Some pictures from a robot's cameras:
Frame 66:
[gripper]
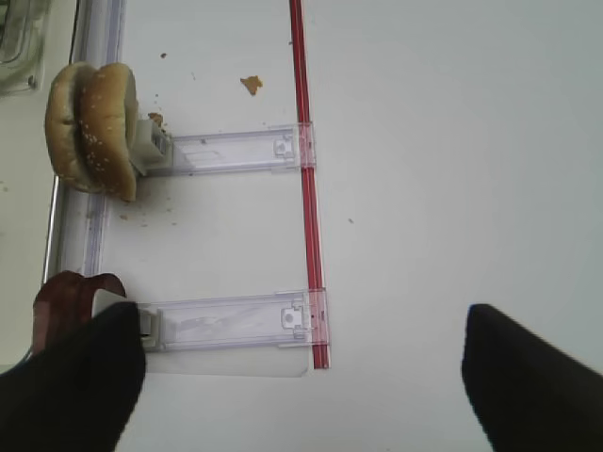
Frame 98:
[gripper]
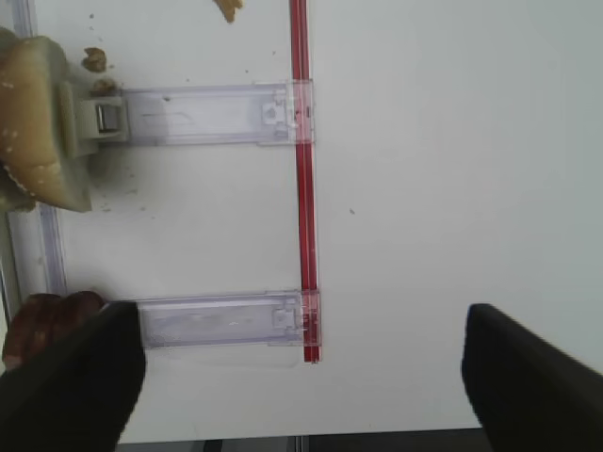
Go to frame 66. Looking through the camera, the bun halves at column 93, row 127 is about 27.5cm away.
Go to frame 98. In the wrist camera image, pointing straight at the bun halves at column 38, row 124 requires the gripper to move up.
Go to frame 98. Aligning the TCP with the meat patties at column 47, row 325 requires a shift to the left.
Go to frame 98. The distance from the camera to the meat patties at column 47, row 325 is 25.4cm.
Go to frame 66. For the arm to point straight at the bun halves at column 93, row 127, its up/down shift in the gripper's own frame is 2.0cm up.
